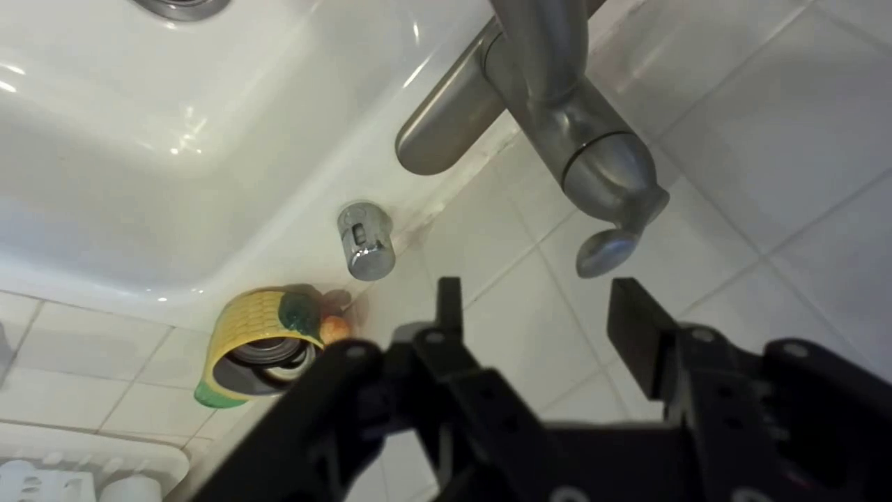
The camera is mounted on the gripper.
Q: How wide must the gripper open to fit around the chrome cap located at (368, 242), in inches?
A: 1.7 in.
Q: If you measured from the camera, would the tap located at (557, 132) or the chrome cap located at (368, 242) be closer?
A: The tap.
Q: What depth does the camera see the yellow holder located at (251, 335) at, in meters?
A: 0.469 m.
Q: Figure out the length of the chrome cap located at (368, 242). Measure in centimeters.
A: 7.6 cm.
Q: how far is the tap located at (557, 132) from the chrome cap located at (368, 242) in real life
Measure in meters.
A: 0.205 m.
